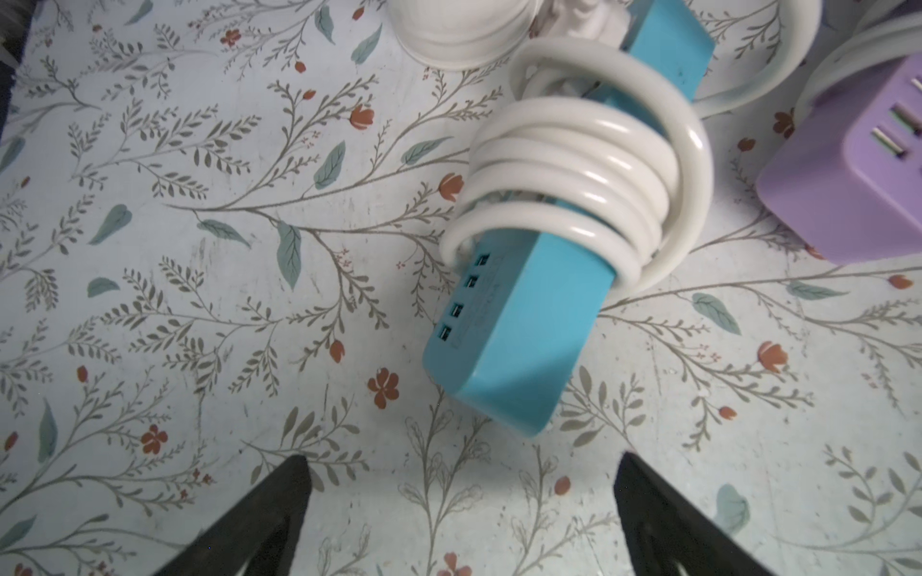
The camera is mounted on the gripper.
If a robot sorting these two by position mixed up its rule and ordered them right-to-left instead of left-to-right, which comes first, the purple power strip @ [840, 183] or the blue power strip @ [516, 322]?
The purple power strip

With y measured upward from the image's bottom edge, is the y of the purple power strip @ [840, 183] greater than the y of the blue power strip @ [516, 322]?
Yes

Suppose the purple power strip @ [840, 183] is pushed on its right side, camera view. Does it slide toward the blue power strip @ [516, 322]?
Yes

